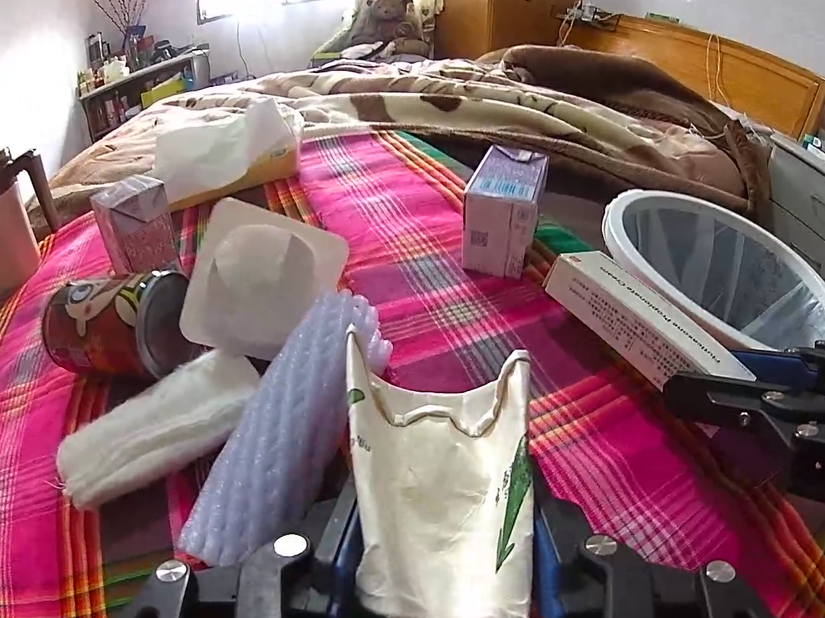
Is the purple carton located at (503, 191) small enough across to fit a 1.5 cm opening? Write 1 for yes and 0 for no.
0
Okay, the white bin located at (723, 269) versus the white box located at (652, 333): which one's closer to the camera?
Pretty sure it's the white box.
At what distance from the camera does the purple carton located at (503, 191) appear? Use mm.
That's 194 mm.
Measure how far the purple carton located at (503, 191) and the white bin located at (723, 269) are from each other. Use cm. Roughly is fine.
Just about 32 cm.
